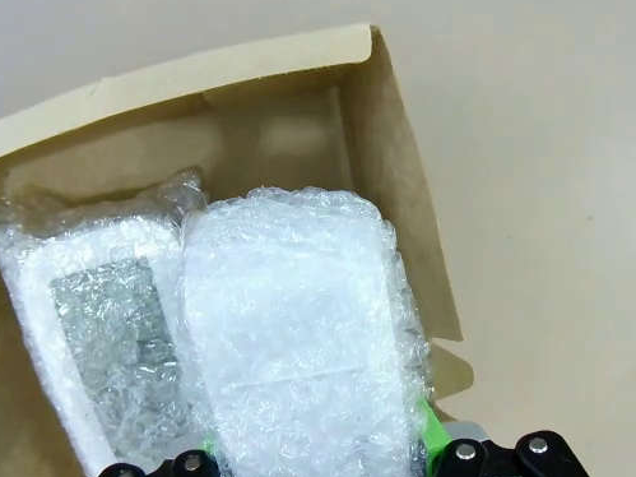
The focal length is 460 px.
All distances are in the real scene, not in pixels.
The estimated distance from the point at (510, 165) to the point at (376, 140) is 10 centimeters.
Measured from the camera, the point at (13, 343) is 18 centimeters away.
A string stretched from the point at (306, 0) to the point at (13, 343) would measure 22 centimeters.
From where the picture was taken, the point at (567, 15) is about 22 centimeters away.
